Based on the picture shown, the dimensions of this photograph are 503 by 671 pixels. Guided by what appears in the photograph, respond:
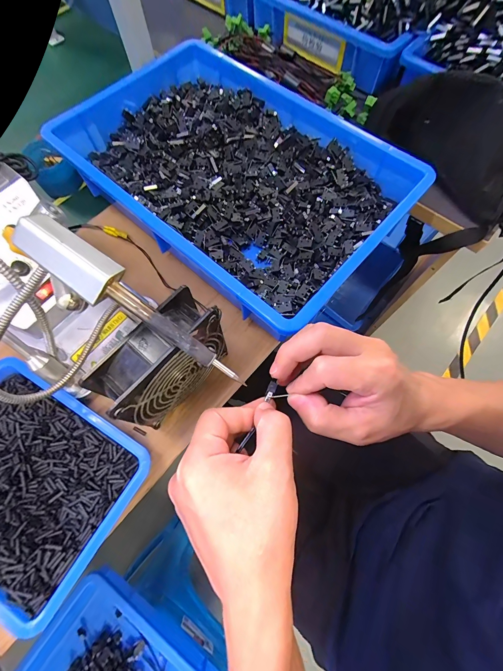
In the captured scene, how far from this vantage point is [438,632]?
0.24 metres

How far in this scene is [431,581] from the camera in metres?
0.28

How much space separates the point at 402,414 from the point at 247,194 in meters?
0.33

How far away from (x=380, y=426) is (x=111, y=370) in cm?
22.1

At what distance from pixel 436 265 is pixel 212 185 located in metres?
0.38

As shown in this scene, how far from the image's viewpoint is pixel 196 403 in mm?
345

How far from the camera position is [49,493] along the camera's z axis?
303 mm

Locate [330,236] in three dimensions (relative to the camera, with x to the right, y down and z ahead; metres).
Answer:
(0.101, -0.127, 0.385)

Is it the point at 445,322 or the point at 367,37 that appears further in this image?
the point at 445,322

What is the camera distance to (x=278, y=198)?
406 millimetres

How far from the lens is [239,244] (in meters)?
0.41

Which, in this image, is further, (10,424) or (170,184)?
(170,184)

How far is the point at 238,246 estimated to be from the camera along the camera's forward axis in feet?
1.33

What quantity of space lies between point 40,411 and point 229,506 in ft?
0.84

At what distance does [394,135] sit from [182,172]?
1.073 feet

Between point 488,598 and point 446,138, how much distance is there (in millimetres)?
522

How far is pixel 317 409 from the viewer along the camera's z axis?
0.773ft

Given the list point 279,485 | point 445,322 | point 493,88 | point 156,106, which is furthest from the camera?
point 445,322

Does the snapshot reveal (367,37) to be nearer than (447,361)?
Yes

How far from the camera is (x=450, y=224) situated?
42.6 centimetres

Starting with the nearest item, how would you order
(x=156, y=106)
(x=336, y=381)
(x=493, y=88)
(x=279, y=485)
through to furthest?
1. (x=279, y=485)
2. (x=336, y=381)
3. (x=493, y=88)
4. (x=156, y=106)

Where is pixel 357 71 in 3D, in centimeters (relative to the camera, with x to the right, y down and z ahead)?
(17.3, -43.1, 49.1)

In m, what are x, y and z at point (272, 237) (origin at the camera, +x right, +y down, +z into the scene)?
(0.029, -0.132, 0.405)
